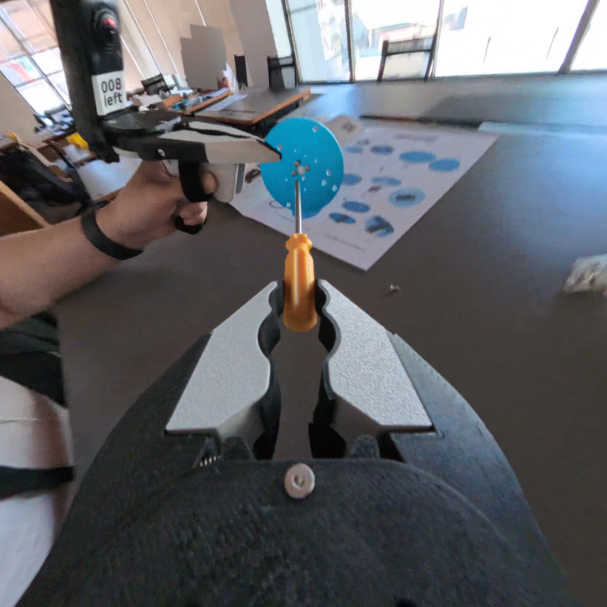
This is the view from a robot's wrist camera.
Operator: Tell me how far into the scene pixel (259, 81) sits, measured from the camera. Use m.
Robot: The camera is 4.511 m from pixel (259, 81).
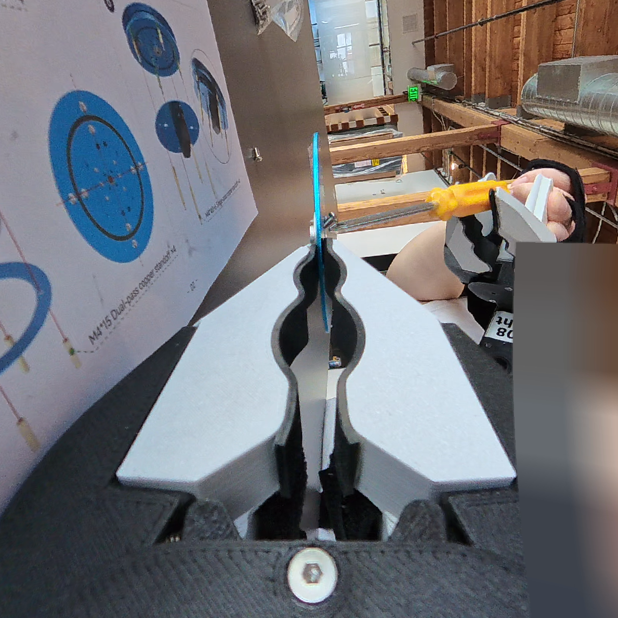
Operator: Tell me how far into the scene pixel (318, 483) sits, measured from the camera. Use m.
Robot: The camera is 0.338 m from pixel (318, 483).
